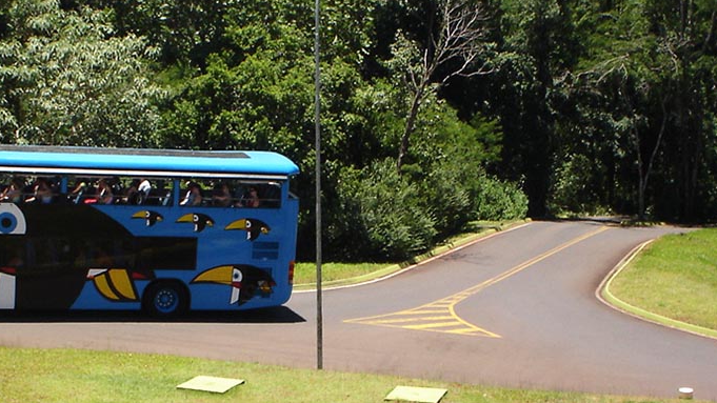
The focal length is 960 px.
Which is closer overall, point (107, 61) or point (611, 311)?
point (611, 311)

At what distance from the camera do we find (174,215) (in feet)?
75.1

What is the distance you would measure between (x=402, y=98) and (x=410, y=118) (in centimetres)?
359

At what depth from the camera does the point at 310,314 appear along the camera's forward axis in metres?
25.6

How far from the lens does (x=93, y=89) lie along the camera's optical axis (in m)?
33.0

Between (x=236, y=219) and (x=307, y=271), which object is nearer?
(x=236, y=219)

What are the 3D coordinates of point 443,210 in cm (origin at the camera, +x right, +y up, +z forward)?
(369, -39, 4259)

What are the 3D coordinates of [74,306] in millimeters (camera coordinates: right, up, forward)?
(-6811, -2528, 22829)

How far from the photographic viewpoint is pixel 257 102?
35046 millimetres

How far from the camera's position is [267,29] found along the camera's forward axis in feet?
126

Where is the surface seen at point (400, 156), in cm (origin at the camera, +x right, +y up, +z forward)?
(175, 192, 4084)

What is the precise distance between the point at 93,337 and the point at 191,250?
11.0 feet

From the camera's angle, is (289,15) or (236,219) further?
(289,15)

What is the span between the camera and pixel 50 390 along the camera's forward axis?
1491 centimetres

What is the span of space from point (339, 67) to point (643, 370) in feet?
61.1

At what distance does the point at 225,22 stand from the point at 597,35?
29.6 m

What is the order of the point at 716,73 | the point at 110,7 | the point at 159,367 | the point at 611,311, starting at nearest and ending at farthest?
the point at 159,367
the point at 611,311
the point at 110,7
the point at 716,73

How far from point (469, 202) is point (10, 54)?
2193cm

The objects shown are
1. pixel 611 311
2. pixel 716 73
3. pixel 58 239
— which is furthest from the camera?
pixel 716 73

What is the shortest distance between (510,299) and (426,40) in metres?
28.3

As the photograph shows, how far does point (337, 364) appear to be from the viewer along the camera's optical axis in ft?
65.6

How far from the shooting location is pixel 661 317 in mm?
27569

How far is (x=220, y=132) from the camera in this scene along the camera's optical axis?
114 feet
